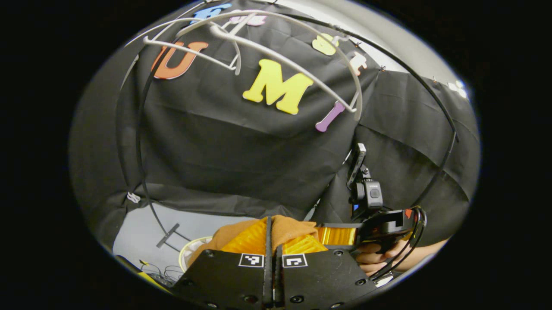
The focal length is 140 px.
- Which of these two is further from the camera: the grey floor near 207,221, the spot at 276,212?
- The spot at 276,212
- Which of these two is further from the camera: the spot at 177,107, the spot at 324,73?
- The spot at 324,73
- Which of these two is further from the camera: the spot at 312,184, the spot at 267,239?
- The spot at 312,184
- how far the grey floor near 207,221 from the spot at 267,239
- Approx. 1159 mm
- Quick one: depth of the spot at 340,65?
- Approx. 644 mm
- So how far away from us is the spot at 255,139 in this picture?
- Approx. 785 mm
